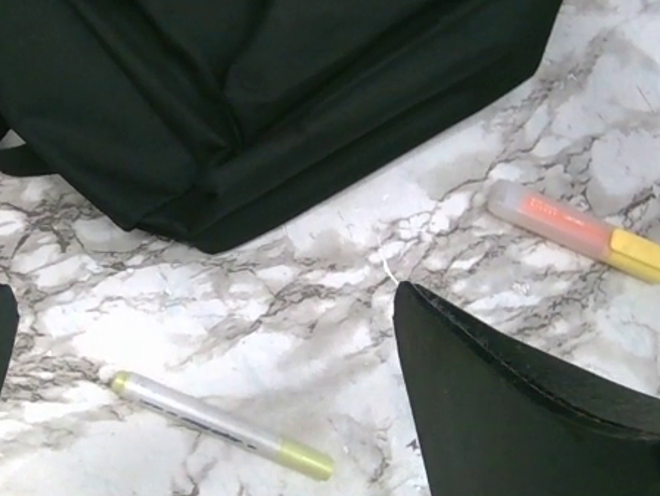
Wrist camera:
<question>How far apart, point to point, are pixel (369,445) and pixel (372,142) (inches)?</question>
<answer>~6.5 inches</answer>
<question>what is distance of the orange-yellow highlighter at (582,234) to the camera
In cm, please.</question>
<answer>Depth: 40.9 centimeters.</answer>
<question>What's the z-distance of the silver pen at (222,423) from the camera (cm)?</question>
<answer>The silver pen at (222,423) sits about 32.9 centimeters away.</answer>
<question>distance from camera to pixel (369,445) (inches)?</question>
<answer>About 14.1 inches from the camera.</answer>
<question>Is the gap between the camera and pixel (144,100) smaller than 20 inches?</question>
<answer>Yes.</answer>
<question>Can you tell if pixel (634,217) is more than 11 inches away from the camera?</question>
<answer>Yes.</answer>
